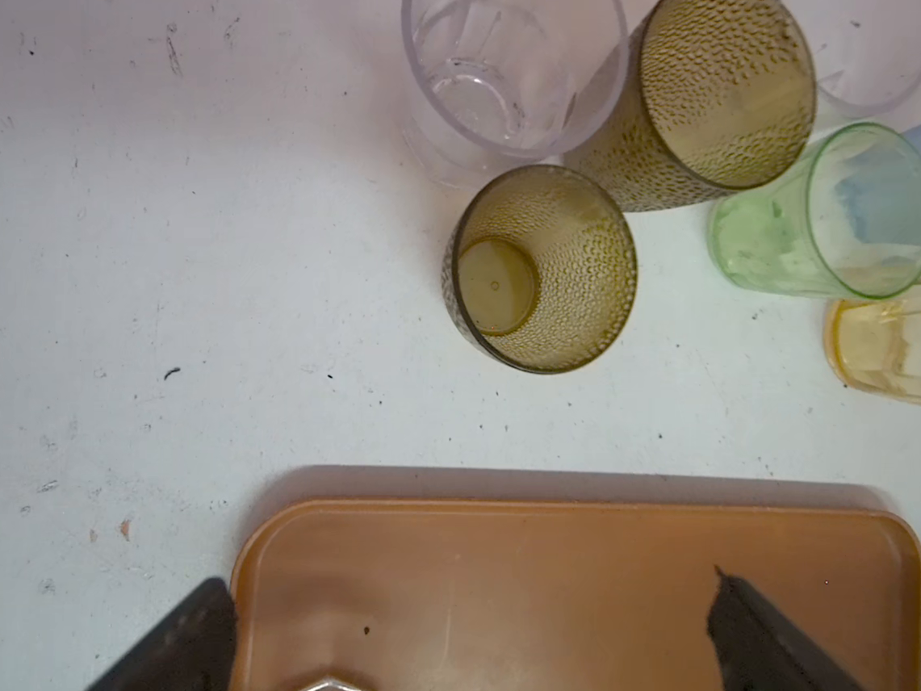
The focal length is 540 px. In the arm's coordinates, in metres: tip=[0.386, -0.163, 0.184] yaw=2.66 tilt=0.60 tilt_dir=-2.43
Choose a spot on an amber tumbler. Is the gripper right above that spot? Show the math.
Amber tumbler: pixel (718, 16)
Going straight down, the gripper lands at: (377, 450)
Gap right in the image ~ 0.125 m
Gap up in the image ~ 0.169 m
Image right, in the arm's axes = (cos(yaw), sin(yaw)) = (cos(2.66), sin(2.66)) = (-0.886, 0.463)
Image up, in the arm's axes = (-sin(yaw), cos(yaw)) = (-0.463, -0.886)
Move = gap right * image right + gap up * image up = 0.125 * (-0.886, 0.463) + 0.169 * (-0.463, -0.886) = (-0.189, -0.092) m
New position = tip + move = (0.386, -0.163) + (-0.189, -0.092) = (0.197, -0.255) m
Distance to move = sqrt((-0.189)**2 + (-0.092)**2) = 0.210 m
Lined up (within 0.02 m)? 0.210 >= 0.02, so no
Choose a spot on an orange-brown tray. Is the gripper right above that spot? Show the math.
Orange-brown tray: pixel (519, 618)
Going straight down, the gripper lands at: (377, 450)
Gap right in the image ~ 0.070 m
Gap up in the image ~ -0.080 m
Image right, in the arm's axes = (cos(yaw), sin(yaw)) = (cos(2.66), sin(2.66)) = (-0.886, 0.463)
Image up, in the arm's axes = (-sin(yaw), cos(yaw)) = (-0.463, -0.886)
Move = gap right * image right + gap up * image up = 0.070 * (-0.886, 0.463) + (-0.080) * (-0.463, -0.886) = (-0.025, 0.103) m
New position = tip + move = (0.386, -0.163) + (-0.025, 0.103) = (0.361, -0.060) m
Distance to move = sqrt((-0.025)**2 + 0.103**2) = 0.106 m
Lined up (within 0.02 m)? 0.106 >= 0.02, so no
